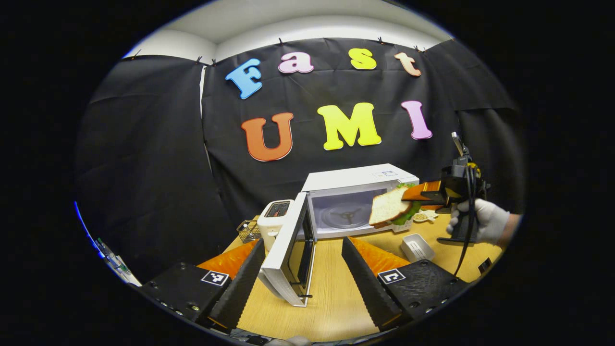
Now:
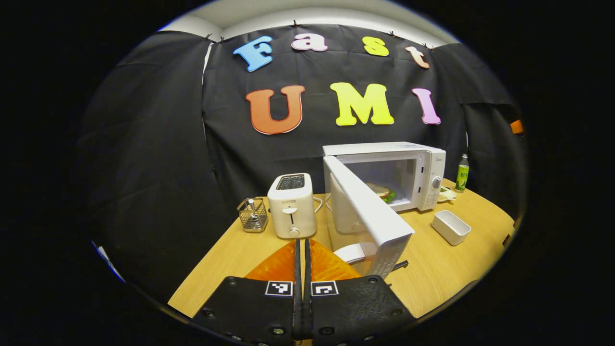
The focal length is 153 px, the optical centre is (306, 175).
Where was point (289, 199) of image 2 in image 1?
[273, 225]
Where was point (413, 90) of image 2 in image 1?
[402, 104]
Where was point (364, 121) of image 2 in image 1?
[351, 143]
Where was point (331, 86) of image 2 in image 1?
[318, 110]
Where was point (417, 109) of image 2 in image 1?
[407, 124]
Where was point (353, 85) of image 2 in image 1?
[340, 107]
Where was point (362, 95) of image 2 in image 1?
[348, 117]
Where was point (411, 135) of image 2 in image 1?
[400, 153]
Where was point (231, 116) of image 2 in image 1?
[230, 144]
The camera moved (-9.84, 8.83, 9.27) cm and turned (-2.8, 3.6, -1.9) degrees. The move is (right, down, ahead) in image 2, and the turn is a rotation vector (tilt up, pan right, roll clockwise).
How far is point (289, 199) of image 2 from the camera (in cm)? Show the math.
Same point in image 1: (273, 225)
Lens distortion: too large to triangulate
Estimated depth ~ 35.7 cm
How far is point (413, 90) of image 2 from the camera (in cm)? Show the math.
Same point in image 1: (402, 104)
Lens distortion: too large to triangulate
Estimated depth ~ 63.4 cm
